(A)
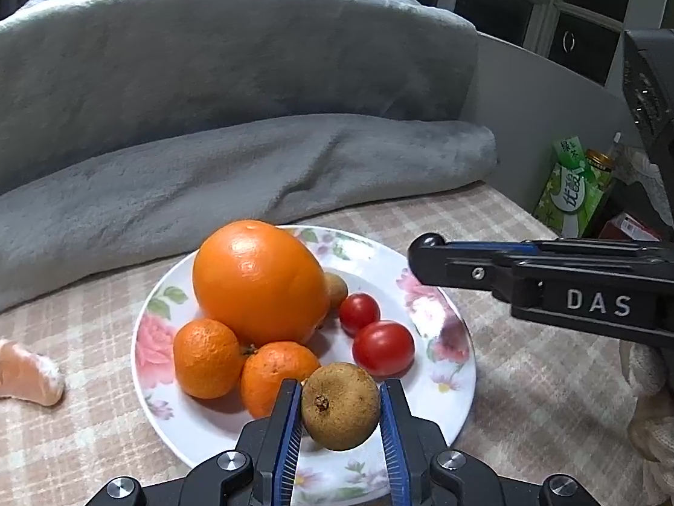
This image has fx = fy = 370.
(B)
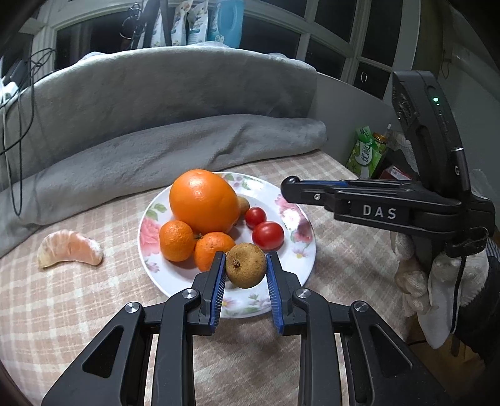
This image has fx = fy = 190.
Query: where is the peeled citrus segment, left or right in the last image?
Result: Left
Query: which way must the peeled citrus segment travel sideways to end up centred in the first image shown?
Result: Right
